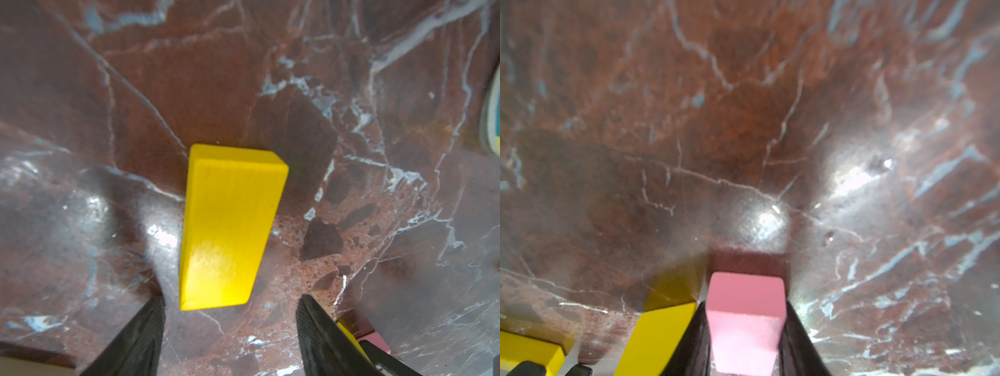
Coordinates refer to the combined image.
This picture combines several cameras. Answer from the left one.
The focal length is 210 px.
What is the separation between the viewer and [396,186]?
10.8 cm

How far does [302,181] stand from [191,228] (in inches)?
1.87

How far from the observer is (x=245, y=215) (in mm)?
68

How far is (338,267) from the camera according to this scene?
4.95 inches

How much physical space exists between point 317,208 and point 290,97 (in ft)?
0.16

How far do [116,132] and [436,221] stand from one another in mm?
169

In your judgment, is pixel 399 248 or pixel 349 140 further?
pixel 399 248

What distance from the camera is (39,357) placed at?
0.283 ft

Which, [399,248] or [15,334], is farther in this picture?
[399,248]

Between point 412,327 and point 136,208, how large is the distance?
0.869 ft

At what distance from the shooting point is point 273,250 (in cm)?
10.2

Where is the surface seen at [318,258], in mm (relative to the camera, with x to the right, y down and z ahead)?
(35, 35, 116)

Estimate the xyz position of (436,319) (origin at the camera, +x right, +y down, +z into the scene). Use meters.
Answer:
(0.179, 0.119, 0.222)

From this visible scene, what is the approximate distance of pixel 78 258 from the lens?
0.07 meters

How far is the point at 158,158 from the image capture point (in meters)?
0.07

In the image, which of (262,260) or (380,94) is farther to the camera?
(262,260)

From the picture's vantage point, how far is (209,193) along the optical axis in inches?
2.36
